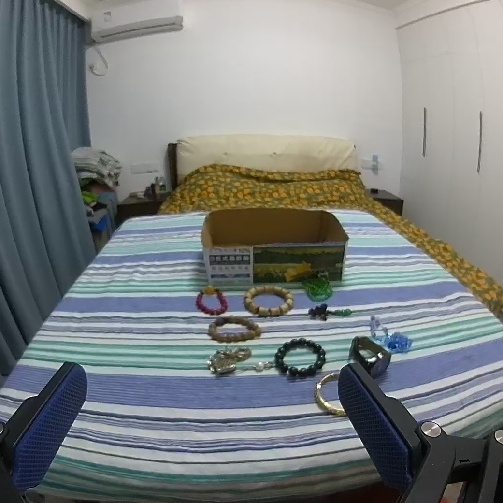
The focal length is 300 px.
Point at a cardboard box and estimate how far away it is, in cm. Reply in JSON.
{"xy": [274, 236], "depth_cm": 73.3}
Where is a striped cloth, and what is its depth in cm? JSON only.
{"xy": [161, 429], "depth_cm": 30.4}
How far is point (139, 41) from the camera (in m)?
2.071
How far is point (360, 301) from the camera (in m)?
0.502
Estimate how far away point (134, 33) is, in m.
1.983
